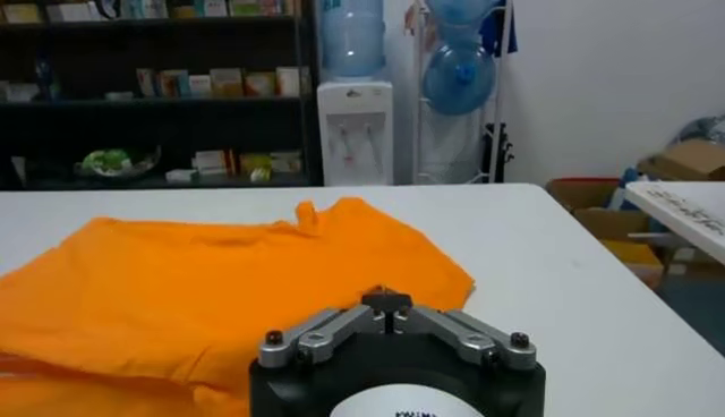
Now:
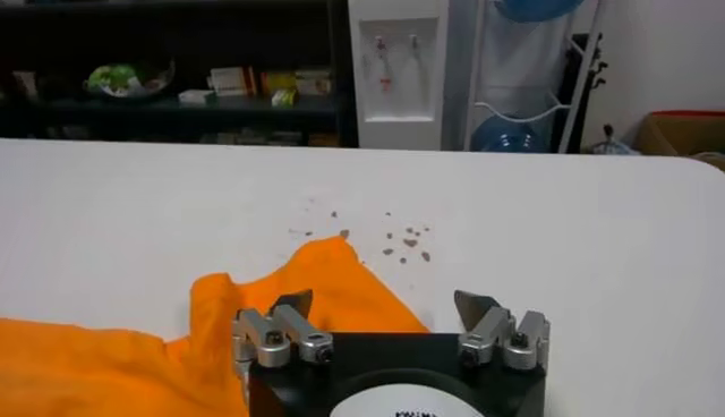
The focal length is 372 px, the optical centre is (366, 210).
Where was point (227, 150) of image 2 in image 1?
[259, 190]
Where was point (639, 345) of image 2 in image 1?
[488, 247]
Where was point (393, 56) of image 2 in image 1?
[353, 139]
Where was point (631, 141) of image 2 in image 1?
hidden
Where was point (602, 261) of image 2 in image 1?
[477, 223]
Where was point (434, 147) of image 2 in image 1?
hidden
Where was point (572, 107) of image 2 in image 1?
[490, 175]
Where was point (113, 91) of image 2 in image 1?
[104, 171]
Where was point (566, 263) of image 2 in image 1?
[460, 225]
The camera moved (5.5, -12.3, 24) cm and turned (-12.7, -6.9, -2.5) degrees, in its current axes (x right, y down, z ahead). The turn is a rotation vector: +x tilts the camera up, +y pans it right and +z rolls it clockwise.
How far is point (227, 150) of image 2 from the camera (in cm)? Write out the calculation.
Same point in image 1: (259, 190)
Lens distortion: small
Corrected for the turn = (259, 190) rotated by (12.7, 6.9, 2.5) degrees = (306, 103)
Shift in x = 306 - 227 = 79 px
Pixels from centre = 306 - 366 = -60 px
Depth = (focal length * move right - pixels from centre * move ahead) / shift = (372 * 5.5 - (-60) * 24) / 79 = (2046 - (-1440)) / 79 = 3486 / 79 = 44.1 cm
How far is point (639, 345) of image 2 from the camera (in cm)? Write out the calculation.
Same point in image 1: (488, 247)
Lens distortion: small
Corrected for the turn = (488, 247) rotated by (12.7, 6.9, 2.5) degrees = (540, 171)
Shift in y = 171 - 345 = -174 px
Pixels from centre = 171 - 210 = -39 px
Depth = (focal length * move down - pixels from centre * move ahead) / shift = (372 * (-12.3) - (-39) * 24) / (-174) = (-4575.6 - (-936)) / (-174) = -3639.6 / (-174) = 20.9 cm
